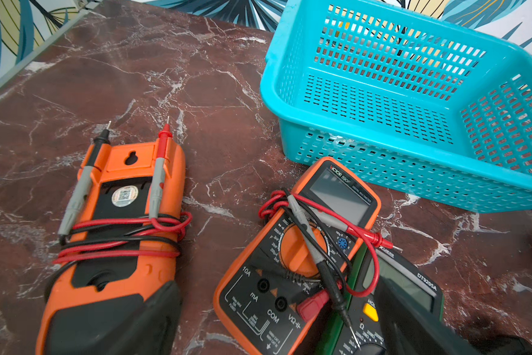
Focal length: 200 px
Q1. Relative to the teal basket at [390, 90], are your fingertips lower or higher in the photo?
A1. Lower.

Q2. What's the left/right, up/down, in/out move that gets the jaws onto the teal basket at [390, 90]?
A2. 20.3 cm right; 4.5 cm up; 32.6 cm forward.

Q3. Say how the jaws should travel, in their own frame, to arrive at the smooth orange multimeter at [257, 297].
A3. 1.6 cm left; 6.7 cm down; 3.9 cm forward.

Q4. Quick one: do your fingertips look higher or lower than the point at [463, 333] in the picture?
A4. Higher.

